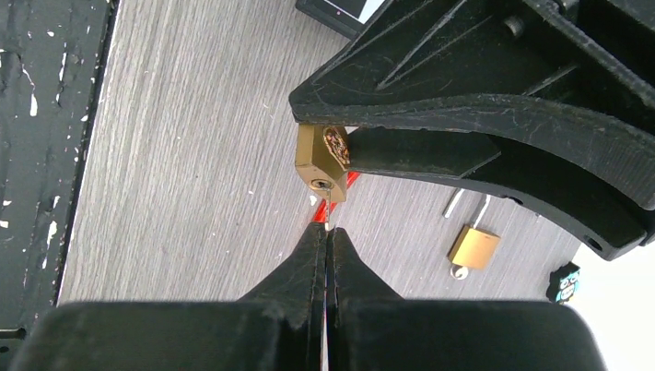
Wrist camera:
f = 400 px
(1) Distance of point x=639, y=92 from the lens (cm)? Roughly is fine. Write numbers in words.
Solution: nine centimetres
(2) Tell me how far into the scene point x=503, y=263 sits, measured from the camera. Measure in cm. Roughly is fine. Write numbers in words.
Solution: fifty-seven centimetres
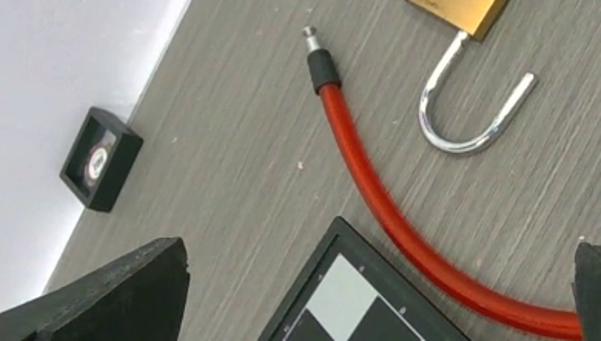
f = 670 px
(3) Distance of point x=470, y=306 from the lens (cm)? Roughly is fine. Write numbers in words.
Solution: thirty-one centimetres
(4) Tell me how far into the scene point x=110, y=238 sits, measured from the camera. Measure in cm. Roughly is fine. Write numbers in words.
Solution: fifty-seven centimetres
